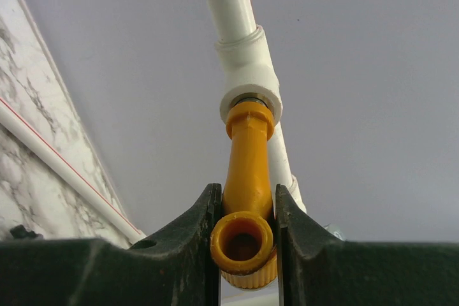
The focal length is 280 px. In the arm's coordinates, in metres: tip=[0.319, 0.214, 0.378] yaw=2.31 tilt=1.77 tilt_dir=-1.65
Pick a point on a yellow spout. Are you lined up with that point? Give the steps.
Yellow spout: pixel (247, 172)
Spot straight below the gripper: left of the image
Error right in the image ~ -0.014 m (measured parallel to the ground, though from here the point appears right of the landing spot)
Error up in the image ~ -0.028 m
Image right, in the arm's axes = (cos(yaw), sin(yaw)) = (cos(2.31), sin(2.31)) = (-0.674, 0.739)
Image up, in the arm's axes = (-sin(yaw), cos(yaw)) = (-0.739, -0.674)
Move = error right * image right + error up * image up = -0.014 * (-0.674, 0.739) + (-0.028) * (-0.739, -0.674) = (0.030, 0.009) m
Goal = tip + move = (0.319, 0.214) + (0.030, 0.009) = (0.349, 0.223) m
Distance to move = sqrt(0.030**2 + 0.009**2) = 0.031 m
Lined up (within 0.02 m)? 0.031 >= 0.02, so no
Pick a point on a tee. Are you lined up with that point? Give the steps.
Tee: pixel (249, 70)
Spot straight below the gripper: left of the image
Error right in the image ~ -0.065 m (measured parallel to the ground, though from here the point appears right of the landing spot)
Error up in the image ~ 0.022 m
Image right, in the arm's axes = (cos(yaw), sin(yaw)) = (cos(2.31), sin(2.31)) = (-0.674, 0.739)
Image up, in the arm's axes = (-sin(yaw), cos(yaw)) = (-0.739, -0.674)
Move = error right * image right + error up * image up = -0.065 * (-0.674, 0.739) + 0.022 * (-0.739, -0.674) = (0.028, -0.063) m
Goal = tip + move = (0.319, 0.214) + (0.028, -0.063) = (0.347, 0.151) m
Distance to move = sqrt(0.028**2 + (-0.063)**2) = 0.069 m
Lined up (within 0.02 m)? 0.069 >= 0.02, so no
